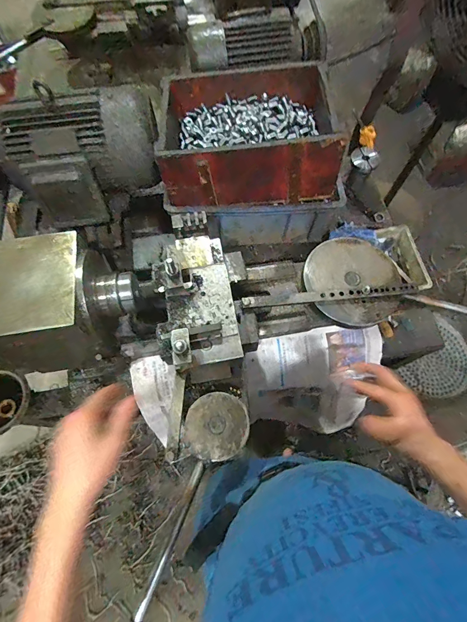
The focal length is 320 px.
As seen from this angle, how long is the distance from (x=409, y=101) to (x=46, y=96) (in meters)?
2.21

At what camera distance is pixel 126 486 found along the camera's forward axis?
4.089ft

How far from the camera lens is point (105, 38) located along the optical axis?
1036 mm

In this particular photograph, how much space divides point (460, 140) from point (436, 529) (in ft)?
7.40

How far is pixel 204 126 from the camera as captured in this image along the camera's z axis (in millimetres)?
708

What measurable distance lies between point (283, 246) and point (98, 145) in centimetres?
46.0

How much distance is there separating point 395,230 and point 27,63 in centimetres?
136.5

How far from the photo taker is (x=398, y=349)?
0.73 m

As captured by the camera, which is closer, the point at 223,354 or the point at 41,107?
the point at 223,354

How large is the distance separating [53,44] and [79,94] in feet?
2.26

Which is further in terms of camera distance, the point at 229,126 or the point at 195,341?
the point at 229,126

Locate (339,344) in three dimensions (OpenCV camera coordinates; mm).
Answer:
(232, 74, 701)

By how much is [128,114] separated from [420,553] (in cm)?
74.4

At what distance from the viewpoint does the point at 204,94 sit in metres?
0.71

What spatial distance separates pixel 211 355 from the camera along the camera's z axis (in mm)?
517

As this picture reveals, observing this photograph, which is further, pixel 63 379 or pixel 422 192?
pixel 422 192

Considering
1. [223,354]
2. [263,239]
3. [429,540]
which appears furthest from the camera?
[263,239]

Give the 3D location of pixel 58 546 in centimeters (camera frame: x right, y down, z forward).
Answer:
(-15.7, 21.3, 29.0)

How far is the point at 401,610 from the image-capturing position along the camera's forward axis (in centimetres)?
18.4

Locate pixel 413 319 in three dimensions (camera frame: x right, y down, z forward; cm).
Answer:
(41.5, 2.0, 74.2)

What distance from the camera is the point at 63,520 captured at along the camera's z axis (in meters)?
0.30

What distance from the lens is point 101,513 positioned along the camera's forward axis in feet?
3.93

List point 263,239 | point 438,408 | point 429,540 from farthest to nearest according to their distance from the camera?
1. point 438,408
2. point 263,239
3. point 429,540
